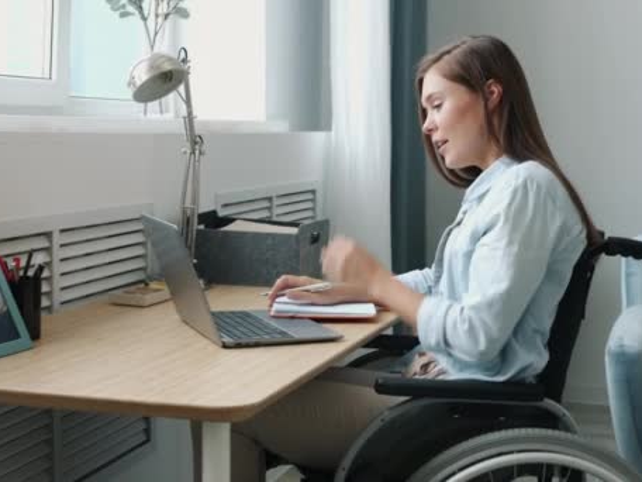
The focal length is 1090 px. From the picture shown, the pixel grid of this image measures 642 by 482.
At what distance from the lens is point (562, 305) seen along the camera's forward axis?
66.4 inches

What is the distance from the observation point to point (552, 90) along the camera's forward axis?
4.03 meters

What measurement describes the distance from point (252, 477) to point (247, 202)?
1.22 meters

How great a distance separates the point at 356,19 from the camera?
3311mm

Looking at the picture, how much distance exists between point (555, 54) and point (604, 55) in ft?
0.58

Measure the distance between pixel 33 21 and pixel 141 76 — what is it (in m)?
0.61

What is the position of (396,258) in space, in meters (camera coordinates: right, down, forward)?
(0.25, 0.06, 3.67)

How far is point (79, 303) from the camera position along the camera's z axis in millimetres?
2185

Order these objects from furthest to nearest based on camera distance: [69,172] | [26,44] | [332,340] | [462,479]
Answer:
1. [26,44]
2. [69,172]
3. [332,340]
4. [462,479]

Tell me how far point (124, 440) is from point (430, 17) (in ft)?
7.79

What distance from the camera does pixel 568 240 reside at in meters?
1.66

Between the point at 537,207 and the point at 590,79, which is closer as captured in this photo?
the point at 537,207

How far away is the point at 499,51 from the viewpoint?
1803 mm

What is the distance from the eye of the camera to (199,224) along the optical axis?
250cm

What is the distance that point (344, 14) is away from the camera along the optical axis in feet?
10.8

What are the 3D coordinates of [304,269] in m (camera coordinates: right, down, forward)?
(-0.03, 0.06, 2.35)

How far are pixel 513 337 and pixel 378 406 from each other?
0.82ft

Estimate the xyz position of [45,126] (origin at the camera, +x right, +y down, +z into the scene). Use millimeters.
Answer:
(-545, -227, 2171)

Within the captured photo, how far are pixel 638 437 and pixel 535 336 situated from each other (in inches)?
38.0

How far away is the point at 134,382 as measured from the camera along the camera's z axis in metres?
1.49

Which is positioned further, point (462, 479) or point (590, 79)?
point (590, 79)

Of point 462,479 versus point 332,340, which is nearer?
point 462,479

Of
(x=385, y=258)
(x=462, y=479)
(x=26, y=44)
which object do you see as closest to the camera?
(x=462, y=479)
